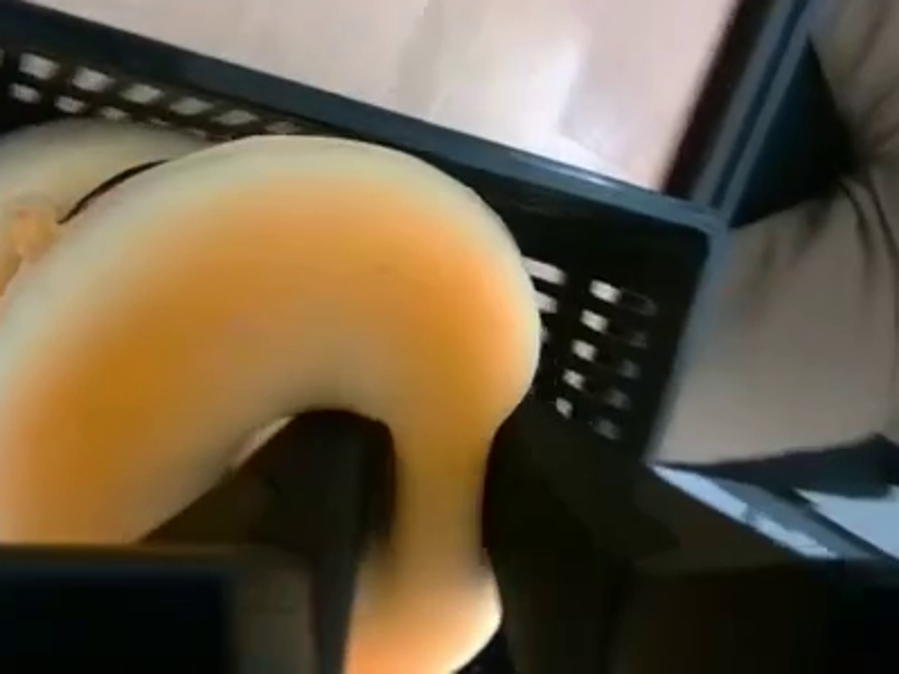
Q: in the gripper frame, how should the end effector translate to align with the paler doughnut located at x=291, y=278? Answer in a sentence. For a straight-on approach to the paler doughnut located at x=291, y=278, shift the end effector 1.6 cm left and 2.7 cm up.
